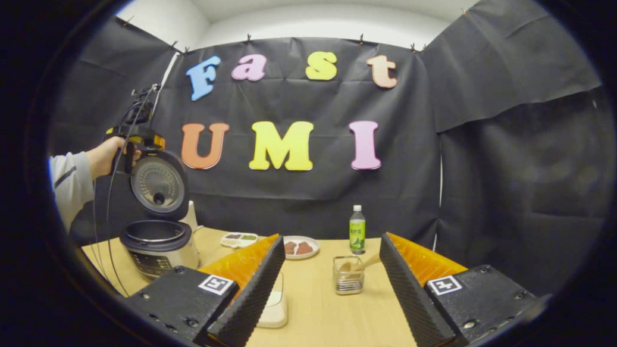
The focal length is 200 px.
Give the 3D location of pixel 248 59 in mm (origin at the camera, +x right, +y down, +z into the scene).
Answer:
(-428, -834, 1006)

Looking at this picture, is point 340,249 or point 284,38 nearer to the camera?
point 340,249

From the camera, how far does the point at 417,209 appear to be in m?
0.945

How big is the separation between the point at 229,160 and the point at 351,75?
93.5cm

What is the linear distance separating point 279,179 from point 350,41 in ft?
3.825

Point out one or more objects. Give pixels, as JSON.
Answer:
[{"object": "rice cooker", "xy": [158, 242]}, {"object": "counter", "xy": [325, 319]}]

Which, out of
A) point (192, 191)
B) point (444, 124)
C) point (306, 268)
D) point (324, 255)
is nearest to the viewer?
point (306, 268)

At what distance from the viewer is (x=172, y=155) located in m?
0.461

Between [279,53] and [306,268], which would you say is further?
[279,53]

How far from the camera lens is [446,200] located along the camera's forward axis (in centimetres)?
86.9

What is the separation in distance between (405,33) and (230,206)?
2287mm

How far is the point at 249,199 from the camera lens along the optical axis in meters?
1.021

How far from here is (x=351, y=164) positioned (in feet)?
3.342

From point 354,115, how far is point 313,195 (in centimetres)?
56.8

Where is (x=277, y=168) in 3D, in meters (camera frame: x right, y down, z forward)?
(-0.172, -0.032, 1.049)

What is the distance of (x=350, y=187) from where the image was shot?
3.341 ft

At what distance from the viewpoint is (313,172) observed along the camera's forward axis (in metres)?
1.047

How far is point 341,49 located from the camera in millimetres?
1022
